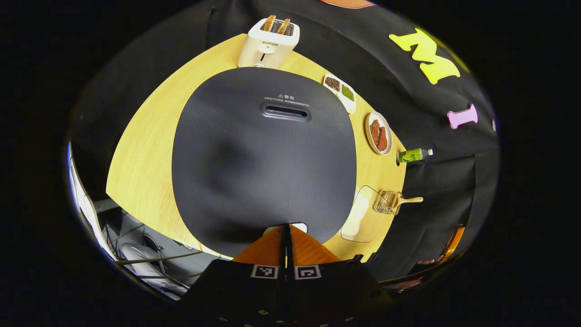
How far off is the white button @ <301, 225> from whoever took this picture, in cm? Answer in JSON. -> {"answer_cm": 13.8}
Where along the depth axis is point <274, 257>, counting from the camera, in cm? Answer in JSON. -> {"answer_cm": 7.8}
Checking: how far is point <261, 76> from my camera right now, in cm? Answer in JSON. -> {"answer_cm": 13.2}
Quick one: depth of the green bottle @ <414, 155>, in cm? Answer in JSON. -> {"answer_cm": 49.1}
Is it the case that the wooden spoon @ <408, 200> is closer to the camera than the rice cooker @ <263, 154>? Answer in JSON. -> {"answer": false}
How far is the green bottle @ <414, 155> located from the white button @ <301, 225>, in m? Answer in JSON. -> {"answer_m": 0.682}
